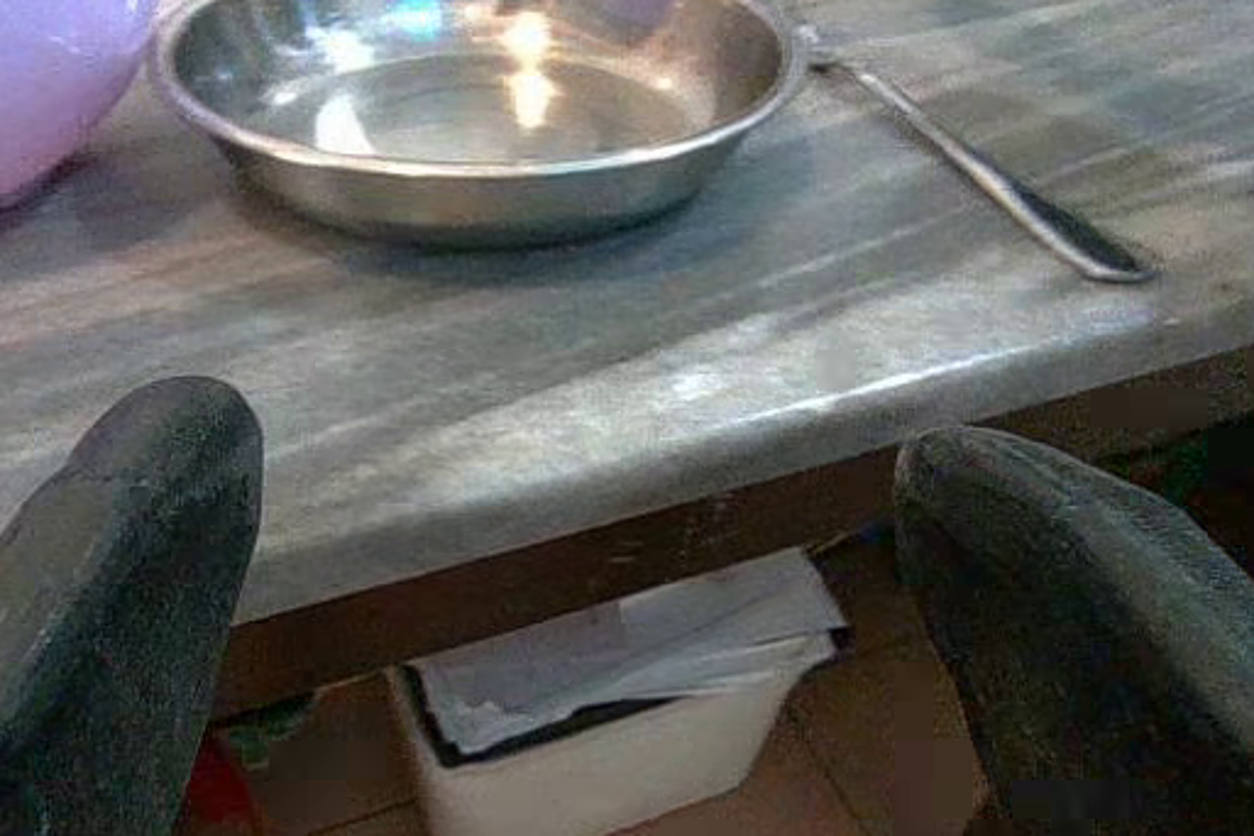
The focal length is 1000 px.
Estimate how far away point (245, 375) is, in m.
0.189
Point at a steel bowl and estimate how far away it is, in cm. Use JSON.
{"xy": [424, 94], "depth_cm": 26.9}
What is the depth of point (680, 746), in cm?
79.8
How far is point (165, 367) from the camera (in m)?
0.190
